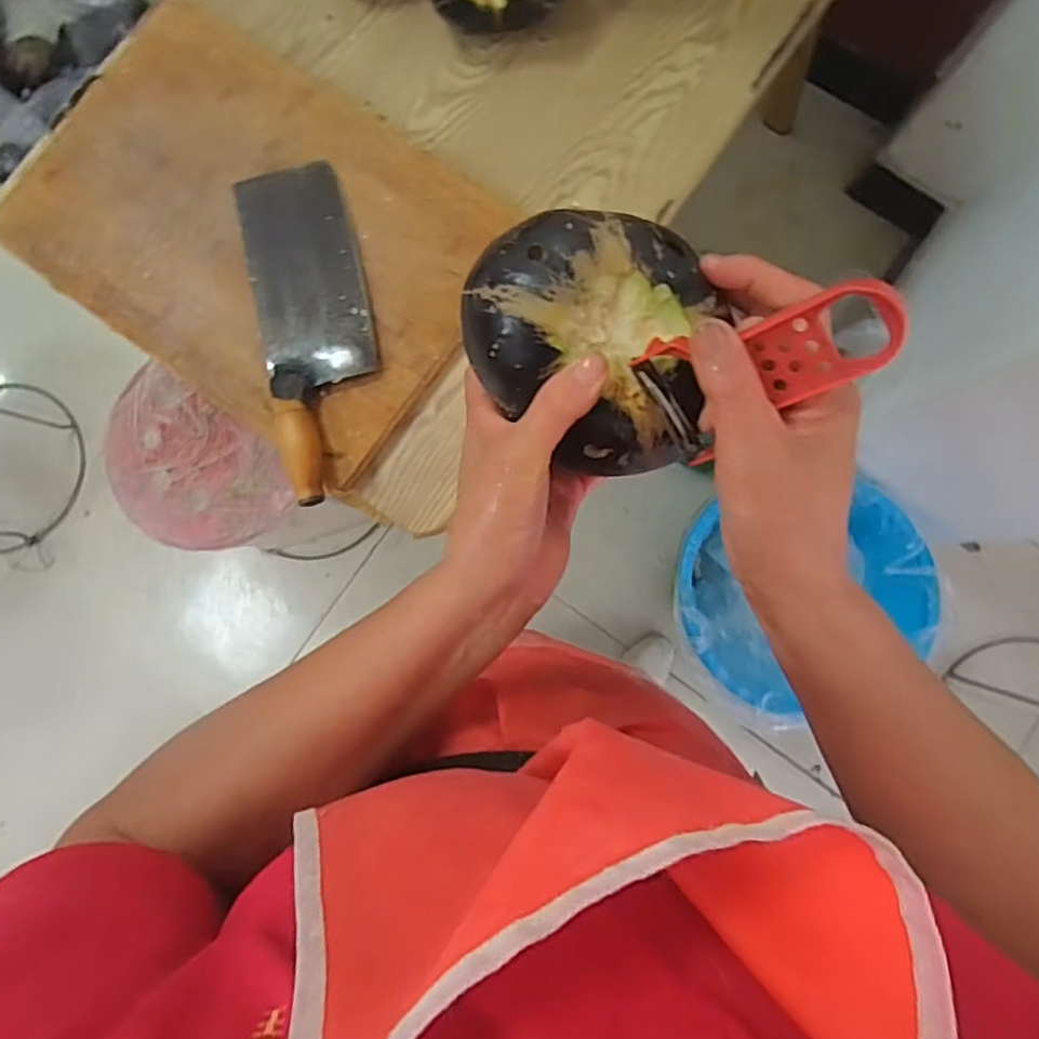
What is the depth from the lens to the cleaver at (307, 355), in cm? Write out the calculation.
Opposite edges: (266, 173), (322, 501)
Real span across the view ≈ 30.9 cm
Apparent span = √((322 − 266)² + (501 − 173)²) = 333 px
Focal length ≈ 680 px
Depth = focal length × real span ÷ apparent span = 680 × 30.9 ÷ 333 = 63.1 cm
